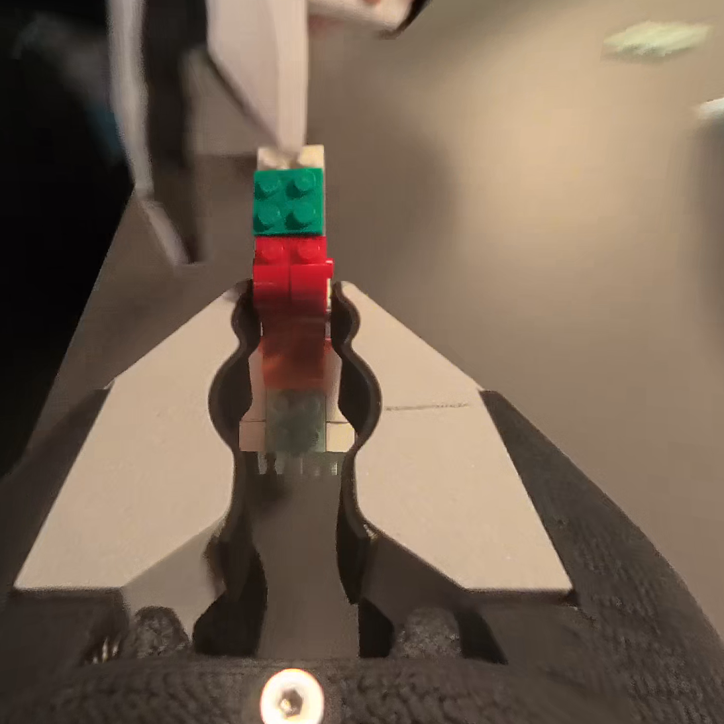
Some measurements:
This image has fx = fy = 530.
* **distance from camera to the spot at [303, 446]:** 5.4 inches.
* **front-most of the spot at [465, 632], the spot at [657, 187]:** The spot at [465, 632].
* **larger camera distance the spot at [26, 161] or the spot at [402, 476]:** The spot at [26, 161].
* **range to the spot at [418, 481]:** 3.2 inches.
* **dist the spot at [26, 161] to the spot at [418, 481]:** 10.6 inches.
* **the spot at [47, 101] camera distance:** 10.4 inches.
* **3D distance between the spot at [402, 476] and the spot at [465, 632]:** 0.8 inches.
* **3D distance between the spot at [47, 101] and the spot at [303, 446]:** 10.3 inches.
